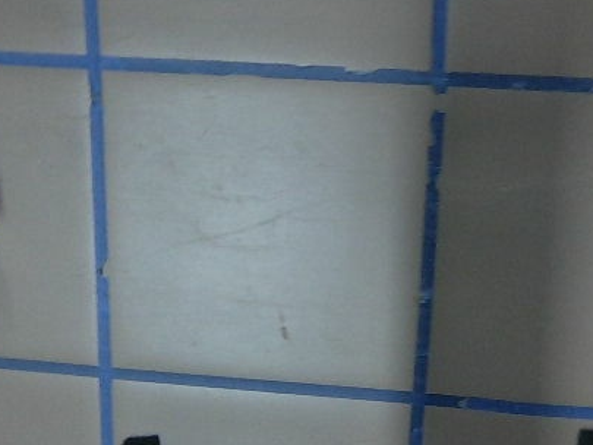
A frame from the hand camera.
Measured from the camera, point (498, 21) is 445 mm away.
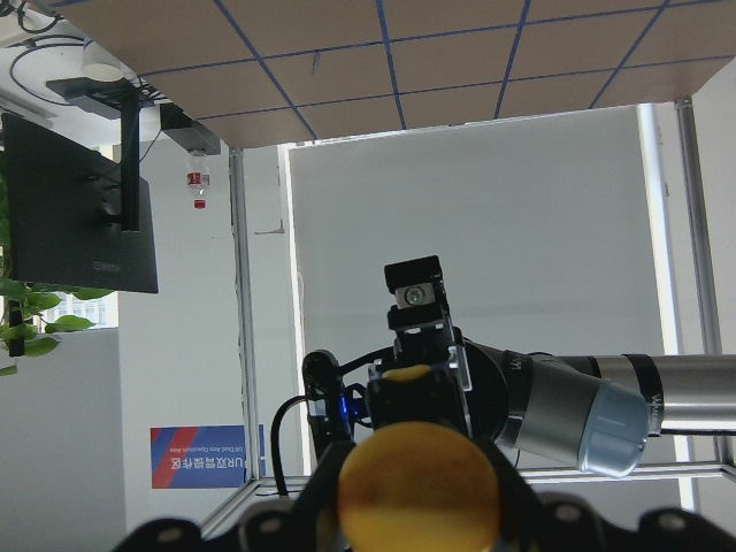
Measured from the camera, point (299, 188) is 2617 mm away.
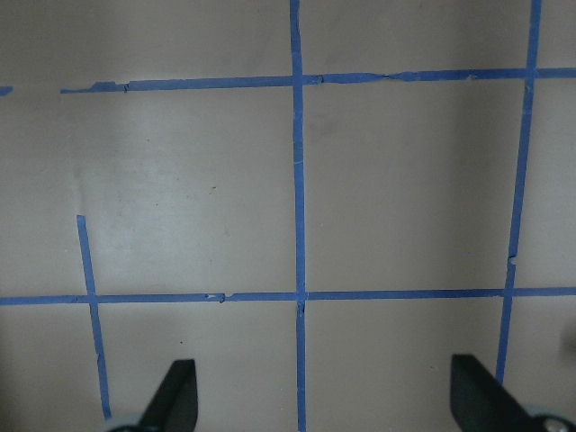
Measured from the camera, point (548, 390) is 520 mm away.
